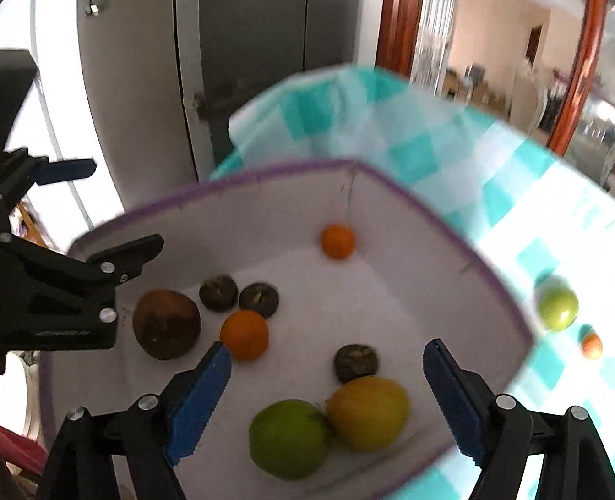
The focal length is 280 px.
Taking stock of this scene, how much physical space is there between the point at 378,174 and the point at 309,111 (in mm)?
98

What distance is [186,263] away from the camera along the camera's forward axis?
0.920ft

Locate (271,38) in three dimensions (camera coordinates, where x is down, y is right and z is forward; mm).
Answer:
(-478, -90, 505)

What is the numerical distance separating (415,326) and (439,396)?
192 millimetres

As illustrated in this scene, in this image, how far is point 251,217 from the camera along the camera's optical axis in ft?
0.934

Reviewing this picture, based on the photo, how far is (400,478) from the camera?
9.6 cm

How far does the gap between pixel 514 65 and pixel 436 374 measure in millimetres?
5523

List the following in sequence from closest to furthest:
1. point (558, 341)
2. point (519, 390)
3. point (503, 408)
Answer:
point (503, 408) < point (519, 390) < point (558, 341)

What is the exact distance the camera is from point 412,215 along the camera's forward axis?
241 millimetres

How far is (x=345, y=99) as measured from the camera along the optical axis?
262mm

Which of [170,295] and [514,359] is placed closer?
[514,359]

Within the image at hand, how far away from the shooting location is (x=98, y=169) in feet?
2.659

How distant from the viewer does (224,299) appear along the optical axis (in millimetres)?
273

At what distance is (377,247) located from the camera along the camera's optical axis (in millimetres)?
298

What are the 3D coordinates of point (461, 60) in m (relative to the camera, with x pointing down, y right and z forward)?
(-3.426, 2.590, 3.596)

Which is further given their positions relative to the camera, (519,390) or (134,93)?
(134,93)

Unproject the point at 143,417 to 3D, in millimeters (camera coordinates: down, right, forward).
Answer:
(46, -49, 61)

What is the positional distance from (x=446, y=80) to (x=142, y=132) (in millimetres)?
5188

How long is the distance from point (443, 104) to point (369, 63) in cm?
78.5

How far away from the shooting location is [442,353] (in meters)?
0.089

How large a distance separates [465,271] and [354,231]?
0.150m

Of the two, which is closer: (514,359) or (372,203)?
(514,359)

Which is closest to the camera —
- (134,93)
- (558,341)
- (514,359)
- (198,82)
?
(514,359)
